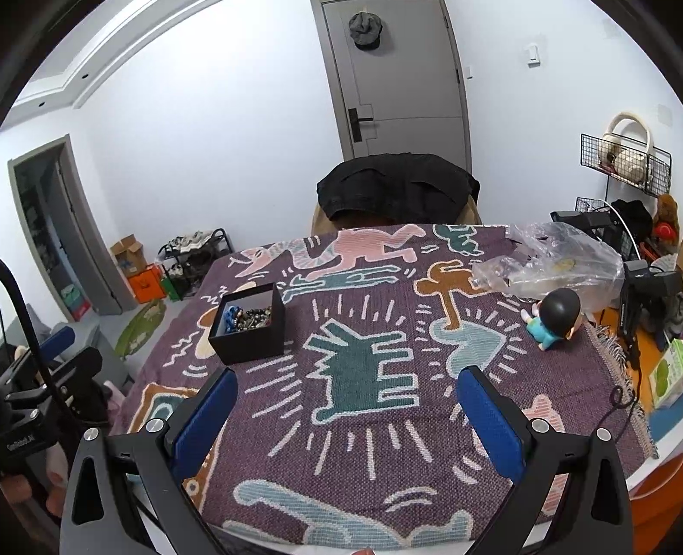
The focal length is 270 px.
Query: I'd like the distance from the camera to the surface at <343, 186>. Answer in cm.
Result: 78.6
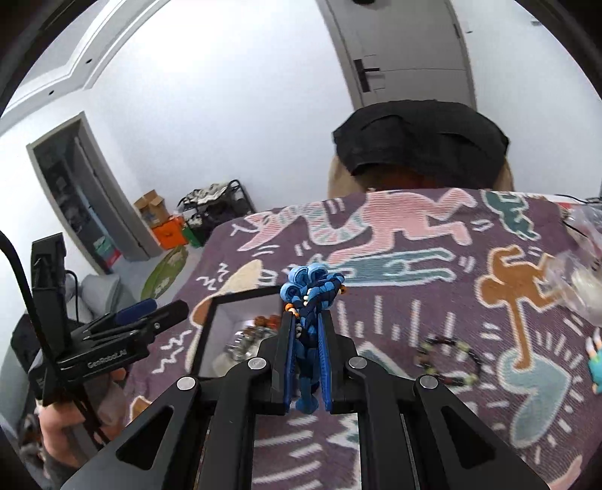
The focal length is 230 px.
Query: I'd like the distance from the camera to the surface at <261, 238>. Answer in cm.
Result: 46.4
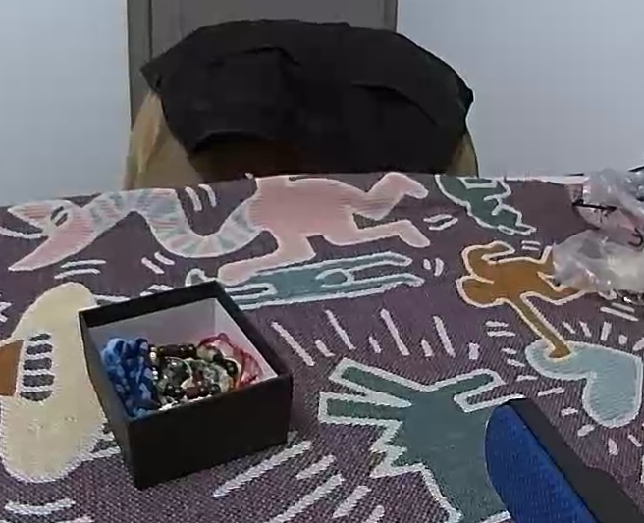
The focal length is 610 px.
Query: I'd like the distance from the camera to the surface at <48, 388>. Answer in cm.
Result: 39.5
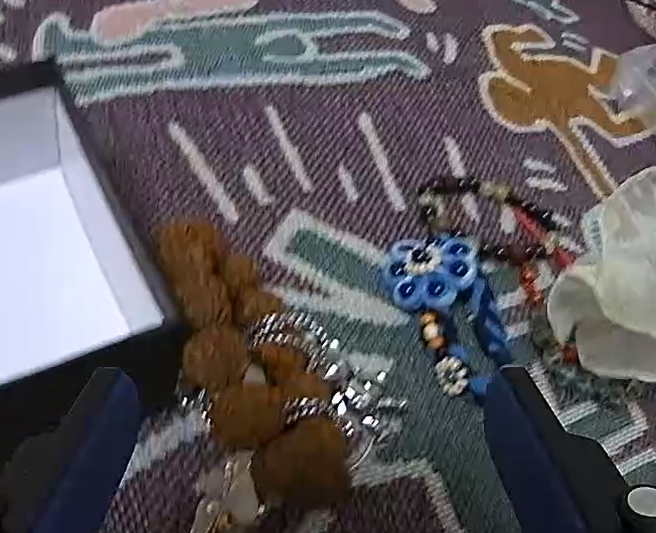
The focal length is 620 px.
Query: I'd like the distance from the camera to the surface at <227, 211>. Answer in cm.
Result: 25.2
